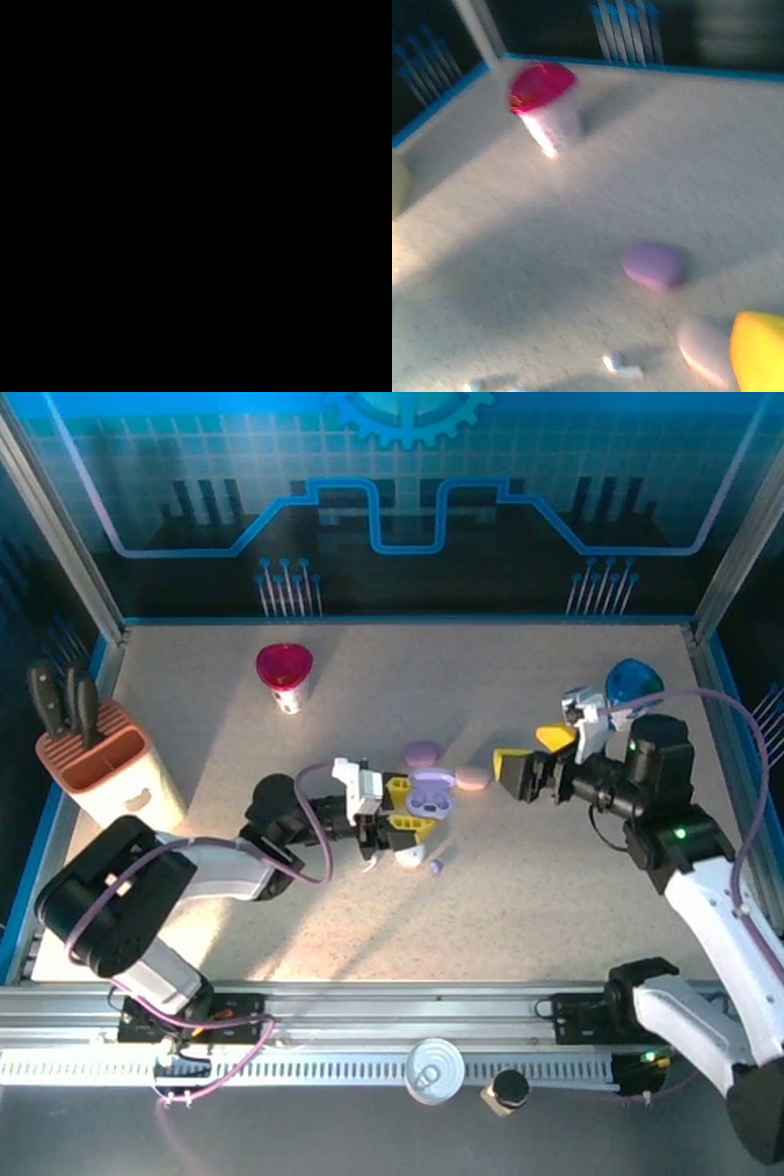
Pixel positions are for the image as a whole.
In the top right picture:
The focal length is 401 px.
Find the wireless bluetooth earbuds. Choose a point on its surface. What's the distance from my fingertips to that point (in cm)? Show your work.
Where the fingertips would meet: pixel (549, 334), depth ≈ 9.3 cm
Wireless bluetooth earbuds: pixel (624, 366), depth ≈ 34.1 cm
Ahead = object depth - fingertip depth = 34.1 - 9.3 = 24.8 cm
Right of the fingertips ≈ 6.8 cm
Down from the fingertips ≈ 12.1 cm
Total distance = √(ahead² + right² + down²) = √(24.8² + 6.8² + 12.1²) = 28.4 cm
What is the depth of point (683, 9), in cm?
57.8
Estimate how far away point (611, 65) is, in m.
0.750
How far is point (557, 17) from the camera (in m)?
0.756
